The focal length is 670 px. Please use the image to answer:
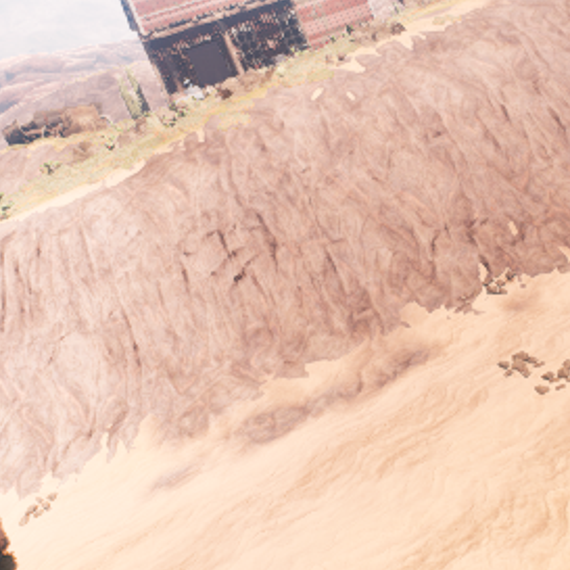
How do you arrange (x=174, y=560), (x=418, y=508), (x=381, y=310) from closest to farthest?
(x=418, y=508), (x=174, y=560), (x=381, y=310)

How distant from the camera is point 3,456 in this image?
12.1 meters

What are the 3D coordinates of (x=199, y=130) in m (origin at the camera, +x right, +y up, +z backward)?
(-1.76, 3.40, -14.56)

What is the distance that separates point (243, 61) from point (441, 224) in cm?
2017

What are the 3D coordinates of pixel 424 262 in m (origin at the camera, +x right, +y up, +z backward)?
(2.46, 0.43, -11.35)

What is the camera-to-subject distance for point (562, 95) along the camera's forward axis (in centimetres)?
1201

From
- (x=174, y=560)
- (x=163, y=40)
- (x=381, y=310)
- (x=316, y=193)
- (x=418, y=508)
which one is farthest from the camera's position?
(x=163, y=40)

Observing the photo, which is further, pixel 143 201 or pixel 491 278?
pixel 143 201

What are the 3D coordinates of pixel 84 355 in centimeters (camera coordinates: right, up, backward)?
(-334, -112, -1265)

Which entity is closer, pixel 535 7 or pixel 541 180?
pixel 541 180

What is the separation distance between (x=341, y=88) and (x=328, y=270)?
4310mm

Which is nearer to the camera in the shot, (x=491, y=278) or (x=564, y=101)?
(x=491, y=278)

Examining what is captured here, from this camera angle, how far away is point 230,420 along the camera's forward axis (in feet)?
35.1

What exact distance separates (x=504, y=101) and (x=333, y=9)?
19434mm

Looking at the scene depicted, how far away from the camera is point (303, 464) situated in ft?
26.2

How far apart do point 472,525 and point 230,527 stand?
2.95m

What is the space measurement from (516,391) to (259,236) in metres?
6.36

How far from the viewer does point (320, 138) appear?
13.0m

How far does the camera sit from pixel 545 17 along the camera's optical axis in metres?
13.3

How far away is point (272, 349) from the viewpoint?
11718 mm

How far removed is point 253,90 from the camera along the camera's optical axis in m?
15.8

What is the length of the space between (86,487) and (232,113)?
7750 mm

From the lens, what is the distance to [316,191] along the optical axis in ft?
40.9
